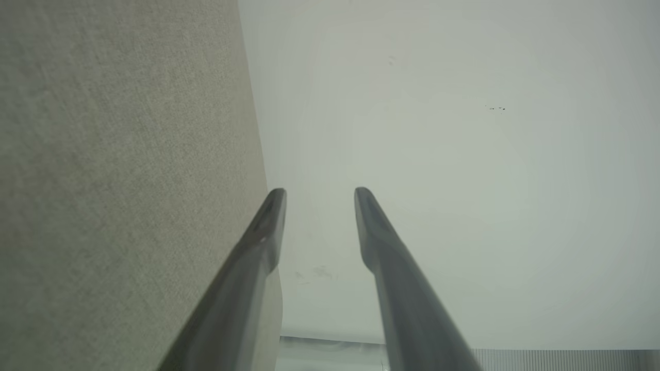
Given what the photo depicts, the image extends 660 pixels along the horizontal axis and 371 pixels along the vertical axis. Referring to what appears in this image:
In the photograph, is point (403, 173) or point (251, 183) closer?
point (251, 183)

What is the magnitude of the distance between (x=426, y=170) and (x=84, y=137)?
0.667 meters

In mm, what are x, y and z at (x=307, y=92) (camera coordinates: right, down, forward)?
(-45, -191, 567)

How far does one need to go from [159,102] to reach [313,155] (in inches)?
19.38

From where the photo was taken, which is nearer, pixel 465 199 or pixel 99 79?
pixel 99 79

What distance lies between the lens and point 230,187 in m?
0.286

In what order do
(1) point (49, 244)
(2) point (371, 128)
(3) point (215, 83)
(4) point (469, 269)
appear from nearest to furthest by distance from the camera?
(1) point (49, 244) → (3) point (215, 83) → (2) point (371, 128) → (4) point (469, 269)

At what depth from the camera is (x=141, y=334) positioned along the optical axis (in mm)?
164

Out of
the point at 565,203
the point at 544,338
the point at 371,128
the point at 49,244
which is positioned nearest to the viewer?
the point at 49,244

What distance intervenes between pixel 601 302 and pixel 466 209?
0.766m

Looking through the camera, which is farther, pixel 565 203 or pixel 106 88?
pixel 565 203

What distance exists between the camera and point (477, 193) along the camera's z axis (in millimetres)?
701

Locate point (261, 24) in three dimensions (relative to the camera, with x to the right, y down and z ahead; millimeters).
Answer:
(-130, -303, 495)

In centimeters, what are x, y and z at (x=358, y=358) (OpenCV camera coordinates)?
(14.0, 81.7, 111.4)

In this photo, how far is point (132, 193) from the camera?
0.501 ft

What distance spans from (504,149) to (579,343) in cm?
109.9

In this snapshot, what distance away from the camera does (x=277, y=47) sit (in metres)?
0.517

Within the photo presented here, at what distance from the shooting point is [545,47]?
0.490m

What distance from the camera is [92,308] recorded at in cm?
13.0

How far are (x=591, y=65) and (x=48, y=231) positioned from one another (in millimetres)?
831

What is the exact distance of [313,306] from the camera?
3.487ft

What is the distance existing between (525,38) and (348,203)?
0.552m

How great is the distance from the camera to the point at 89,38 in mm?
121
